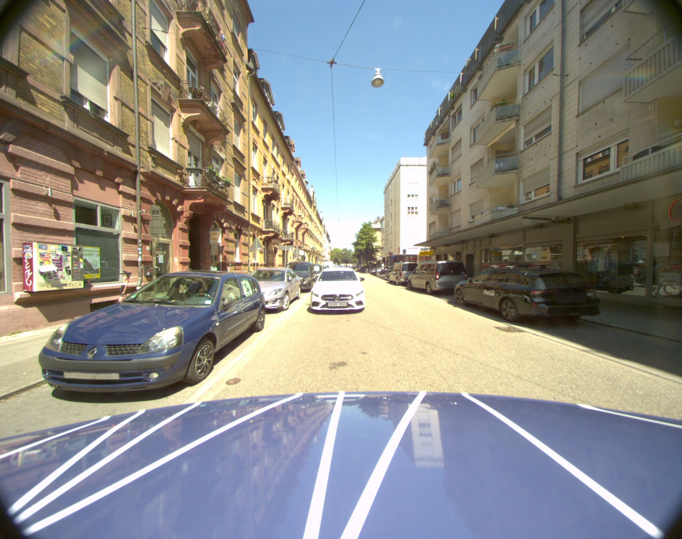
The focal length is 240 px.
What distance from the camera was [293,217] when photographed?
32.4m

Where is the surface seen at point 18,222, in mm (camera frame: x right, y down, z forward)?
(-6645, -1022, 4920)

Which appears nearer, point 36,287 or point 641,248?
point 36,287

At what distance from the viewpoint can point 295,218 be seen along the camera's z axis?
33540 millimetres

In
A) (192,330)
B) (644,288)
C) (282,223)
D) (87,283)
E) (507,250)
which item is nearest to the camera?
(192,330)

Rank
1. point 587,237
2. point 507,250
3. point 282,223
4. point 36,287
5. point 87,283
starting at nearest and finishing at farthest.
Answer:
point 36,287, point 87,283, point 587,237, point 507,250, point 282,223

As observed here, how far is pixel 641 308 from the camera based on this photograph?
7762 millimetres

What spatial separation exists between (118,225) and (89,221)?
1.39 metres

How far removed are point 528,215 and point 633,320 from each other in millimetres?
4878

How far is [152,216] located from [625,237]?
684 inches

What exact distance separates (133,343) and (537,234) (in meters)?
15.4

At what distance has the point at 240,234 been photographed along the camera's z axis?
52.1 ft

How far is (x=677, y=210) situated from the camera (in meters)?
6.82

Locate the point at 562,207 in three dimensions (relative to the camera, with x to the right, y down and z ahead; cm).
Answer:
(772, -227, 840)

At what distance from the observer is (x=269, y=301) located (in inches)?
286

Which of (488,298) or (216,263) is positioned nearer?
(488,298)

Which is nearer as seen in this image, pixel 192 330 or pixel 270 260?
pixel 192 330

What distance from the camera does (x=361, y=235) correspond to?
201 ft

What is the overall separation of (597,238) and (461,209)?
33.8 ft

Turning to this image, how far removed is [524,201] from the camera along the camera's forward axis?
1222 centimetres

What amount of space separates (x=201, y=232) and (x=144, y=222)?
3.35 m

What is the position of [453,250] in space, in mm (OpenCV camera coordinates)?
(9635, -1892, 20752)

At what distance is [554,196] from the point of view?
411 inches
